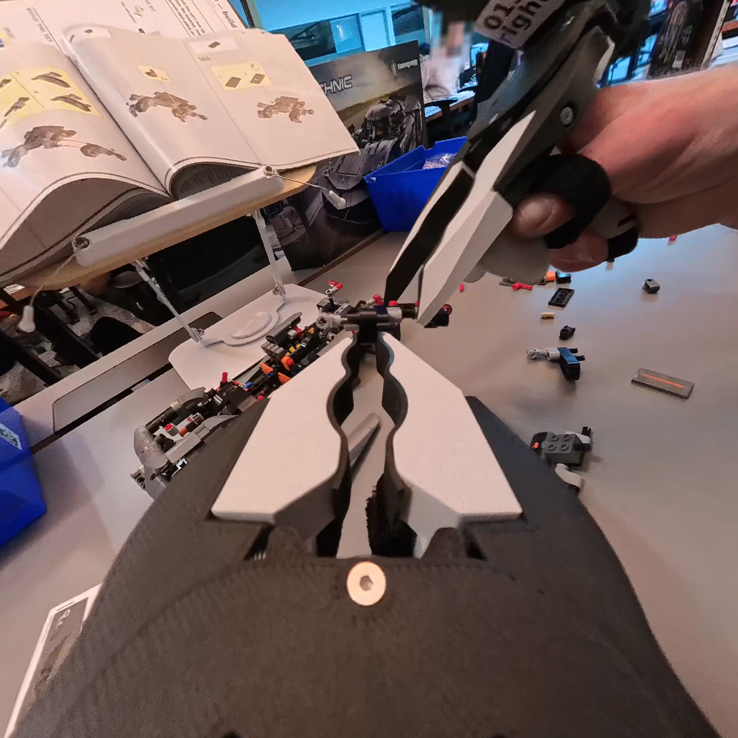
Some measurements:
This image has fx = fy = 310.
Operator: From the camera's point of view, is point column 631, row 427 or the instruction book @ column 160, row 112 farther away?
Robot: The instruction book @ column 160, row 112.
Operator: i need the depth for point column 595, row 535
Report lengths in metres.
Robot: 0.06 m.
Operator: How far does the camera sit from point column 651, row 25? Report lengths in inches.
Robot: 74 in.
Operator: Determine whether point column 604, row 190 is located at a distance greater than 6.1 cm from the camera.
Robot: Yes.
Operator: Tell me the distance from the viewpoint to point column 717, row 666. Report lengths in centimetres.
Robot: 13 cm.
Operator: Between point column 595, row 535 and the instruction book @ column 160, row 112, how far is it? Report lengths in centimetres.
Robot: 45 cm.
